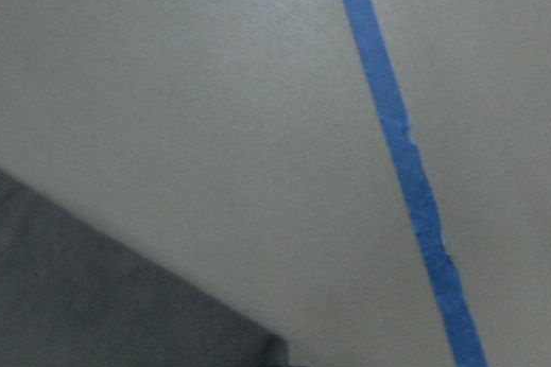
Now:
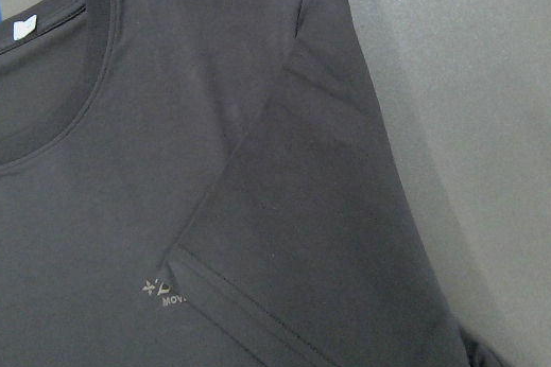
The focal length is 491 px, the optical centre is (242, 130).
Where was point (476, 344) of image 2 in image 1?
out of view
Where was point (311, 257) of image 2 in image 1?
out of view
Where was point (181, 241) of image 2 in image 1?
out of view
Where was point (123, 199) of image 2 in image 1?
out of view
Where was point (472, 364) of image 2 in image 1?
out of view
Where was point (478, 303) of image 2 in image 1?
out of view
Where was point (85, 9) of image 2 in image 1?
out of view
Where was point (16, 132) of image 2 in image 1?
out of view
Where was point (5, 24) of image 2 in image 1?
out of view
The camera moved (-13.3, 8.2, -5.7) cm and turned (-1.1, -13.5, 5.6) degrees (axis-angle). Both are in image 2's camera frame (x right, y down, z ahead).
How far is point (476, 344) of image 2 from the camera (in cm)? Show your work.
Match in image 1: out of view, so can't triangulate
Depth: about 22.8 cm
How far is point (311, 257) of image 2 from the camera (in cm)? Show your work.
Match in image 1: out of view, so can't triangulate
Depth: about 25.5 cm
